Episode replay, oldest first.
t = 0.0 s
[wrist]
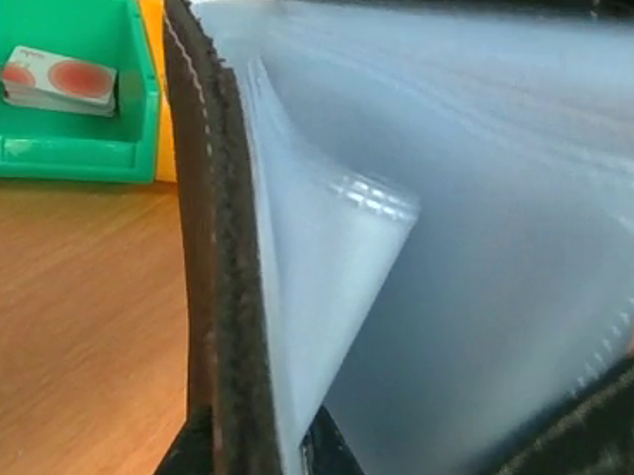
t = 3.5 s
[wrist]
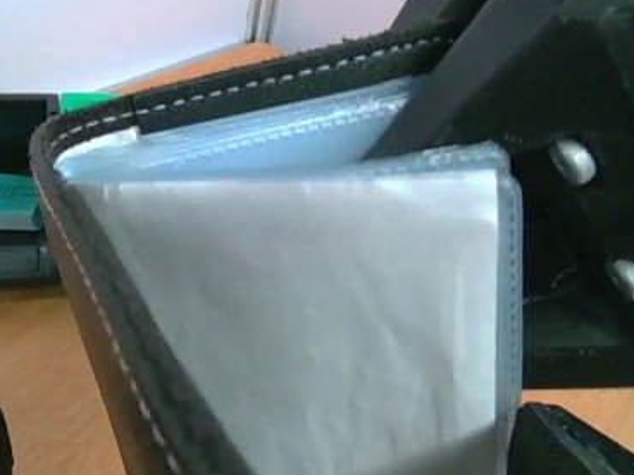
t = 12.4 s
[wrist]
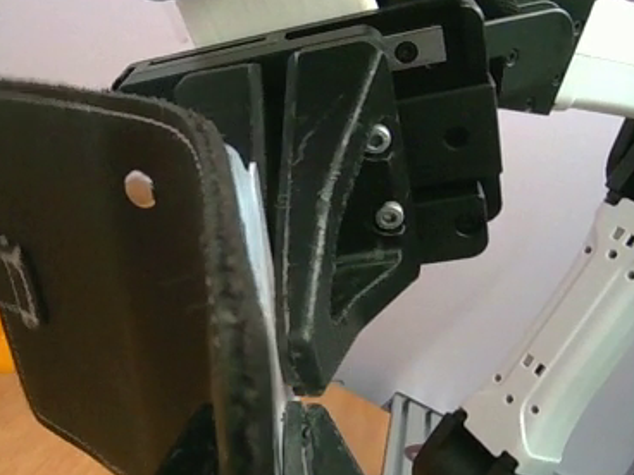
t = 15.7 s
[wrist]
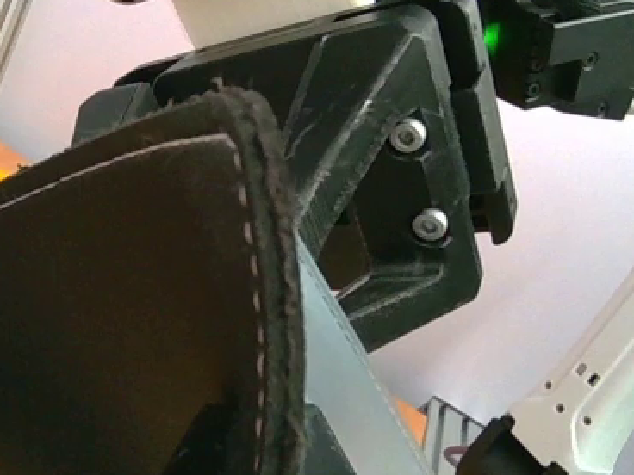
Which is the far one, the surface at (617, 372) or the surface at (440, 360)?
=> The surface at (440, 360).
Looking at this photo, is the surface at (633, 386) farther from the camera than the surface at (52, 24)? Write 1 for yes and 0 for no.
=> 0
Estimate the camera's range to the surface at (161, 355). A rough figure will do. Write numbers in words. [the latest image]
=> Nine centimetres.
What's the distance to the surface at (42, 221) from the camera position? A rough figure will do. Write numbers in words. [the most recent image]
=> Nine centimetres.
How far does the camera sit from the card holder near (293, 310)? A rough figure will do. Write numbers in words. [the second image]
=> Nine centimetres.
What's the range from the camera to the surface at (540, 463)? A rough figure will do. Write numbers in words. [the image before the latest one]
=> Forty-seven centimetres.
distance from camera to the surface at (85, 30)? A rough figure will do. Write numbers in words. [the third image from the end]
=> Seventy centimetres.
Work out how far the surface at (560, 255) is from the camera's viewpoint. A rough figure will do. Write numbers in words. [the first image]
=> Nine centimetres.
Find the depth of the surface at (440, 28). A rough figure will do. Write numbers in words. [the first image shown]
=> Nine centimetres.
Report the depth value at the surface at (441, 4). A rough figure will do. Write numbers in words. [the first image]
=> Ten centimetres.
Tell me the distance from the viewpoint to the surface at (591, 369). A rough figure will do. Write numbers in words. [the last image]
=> Forty-seven centimetres.
